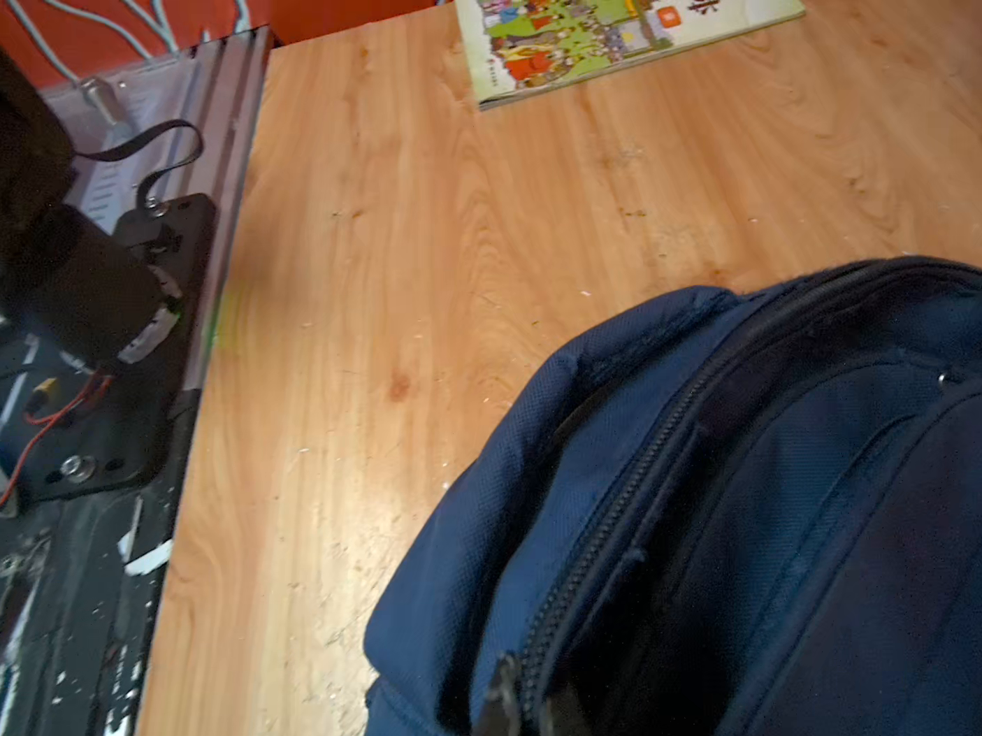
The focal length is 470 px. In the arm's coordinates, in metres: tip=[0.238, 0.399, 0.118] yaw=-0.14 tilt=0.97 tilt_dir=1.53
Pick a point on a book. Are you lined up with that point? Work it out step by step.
Book: at (535, 45)
Going straight down, the gripper lands at: (526, 674)
Gap right in the picture ≈ -0.004 m
Gap up in the picture ≈ 0.391 m
Picture right, in the arm's axes = (cos(yaw), sin(yaw)) = (cos(-0.14), sin(-0.14)) = (0.990, -0.140)
Picture up, in the arm's axes = (-sin(yaw), cos(yaw)) = (0.140, 0.990)
Move = gap right · picture right + gap up · picture up = -0.004 · (0.990, -0.140) + 0.391 · (0.140, 0.990) = (0.051, 0.388) m
Target = tip + move = (0.238, 0.399) + (0.051, 0.388) = (0.289, 0.787) m
Distance to move = √(0.051² + 0.388²) = 0.391 m
Lined up (within 0.02 m)? 0.391 ≥ 0.02, so no
